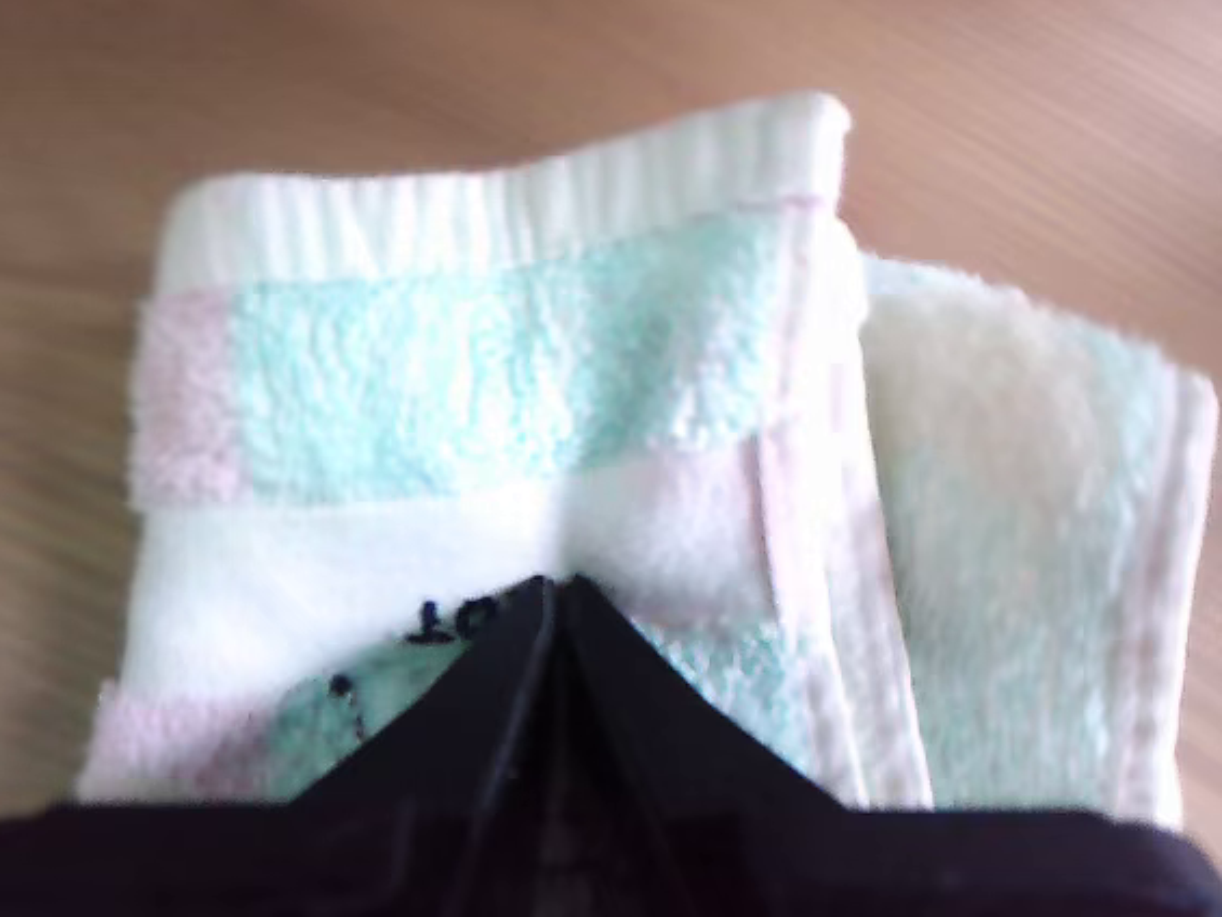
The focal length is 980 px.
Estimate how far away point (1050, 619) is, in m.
0.119
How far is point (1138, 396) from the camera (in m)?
0.119
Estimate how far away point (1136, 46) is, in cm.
14.7
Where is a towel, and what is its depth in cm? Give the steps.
Position in the image: (427, 392)
Edges: (134, 445), (870, 450)
Size in the image = sqrt((870 - 134)^2 + (450 - 445)^2) = 736 px
Real size ≈ 10.0 cm
Distance from the camera = focal length * real size / size in the image = 980 * 10.0 / 736 = 13.3 cm
